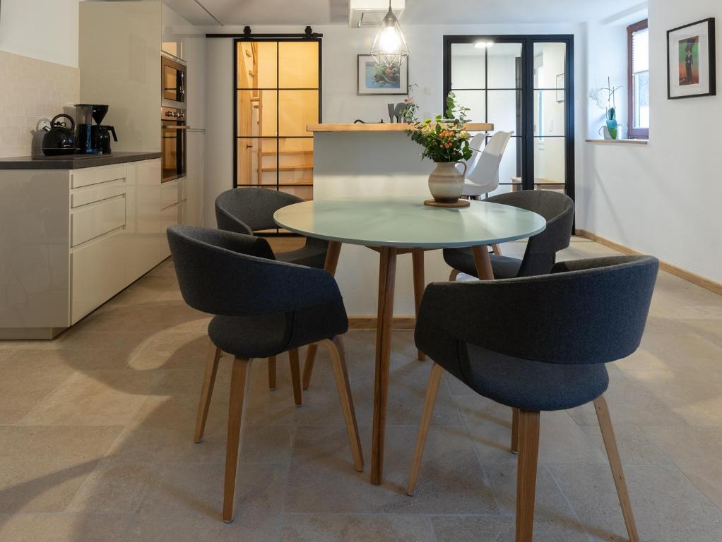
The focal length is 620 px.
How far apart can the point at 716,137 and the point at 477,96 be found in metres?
3.19

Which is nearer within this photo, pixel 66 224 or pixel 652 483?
pixel 652 483

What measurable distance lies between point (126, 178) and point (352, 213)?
8.20ft

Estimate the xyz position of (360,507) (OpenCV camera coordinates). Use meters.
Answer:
(0.00, 0.67, 1.75)

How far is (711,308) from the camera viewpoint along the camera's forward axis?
398 cm

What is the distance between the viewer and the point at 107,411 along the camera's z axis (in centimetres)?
240

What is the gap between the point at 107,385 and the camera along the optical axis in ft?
8.79

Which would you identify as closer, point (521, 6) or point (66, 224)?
point (66, 224)

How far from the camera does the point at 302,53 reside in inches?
280

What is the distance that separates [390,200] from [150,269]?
2.71 m

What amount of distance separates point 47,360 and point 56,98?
7.67 feet

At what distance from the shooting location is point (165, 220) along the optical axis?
17.5 feet

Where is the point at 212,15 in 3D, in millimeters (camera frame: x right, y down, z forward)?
(-1540, -2657, 6410)

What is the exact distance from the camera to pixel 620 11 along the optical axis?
626 centimetres

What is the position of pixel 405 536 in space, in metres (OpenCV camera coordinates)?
(0.12, 0.69, 1.61)

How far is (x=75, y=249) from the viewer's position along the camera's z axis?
3377 mm

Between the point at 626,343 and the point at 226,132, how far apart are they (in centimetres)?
647

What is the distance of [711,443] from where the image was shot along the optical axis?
84.4 inches

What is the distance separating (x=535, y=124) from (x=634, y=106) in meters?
1.07

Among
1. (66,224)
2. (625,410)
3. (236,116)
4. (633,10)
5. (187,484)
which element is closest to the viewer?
(187,484)

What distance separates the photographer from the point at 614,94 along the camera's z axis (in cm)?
670

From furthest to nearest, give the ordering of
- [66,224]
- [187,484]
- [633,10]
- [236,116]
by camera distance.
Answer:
1. [236,116]
2. [633,10]
3. [66,224]
4. [187,484]

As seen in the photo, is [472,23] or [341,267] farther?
[472,23]
